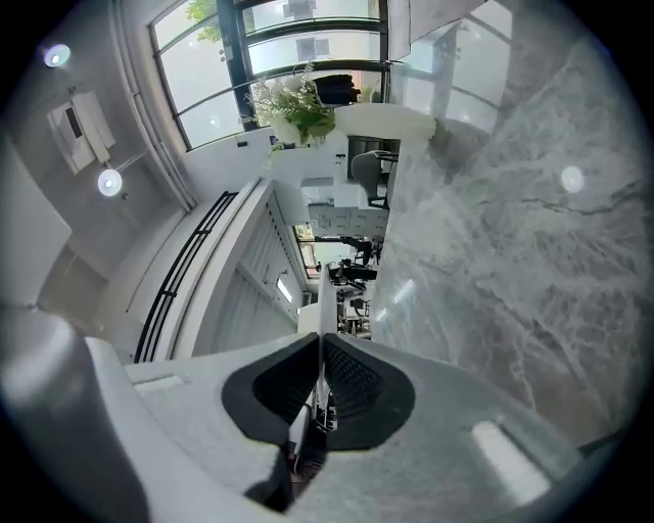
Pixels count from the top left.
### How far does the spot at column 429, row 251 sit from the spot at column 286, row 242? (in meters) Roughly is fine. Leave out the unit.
4.6

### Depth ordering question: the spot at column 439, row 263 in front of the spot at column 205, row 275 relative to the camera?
yes

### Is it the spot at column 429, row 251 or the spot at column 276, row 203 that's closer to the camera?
spot at column 429, row 251

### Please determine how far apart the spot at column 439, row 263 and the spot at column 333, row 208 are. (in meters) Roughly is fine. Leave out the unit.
3.1

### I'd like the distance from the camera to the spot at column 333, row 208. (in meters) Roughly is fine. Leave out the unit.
3.2

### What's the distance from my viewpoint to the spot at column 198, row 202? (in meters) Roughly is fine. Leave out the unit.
3.5

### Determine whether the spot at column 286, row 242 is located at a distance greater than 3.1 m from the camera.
yes

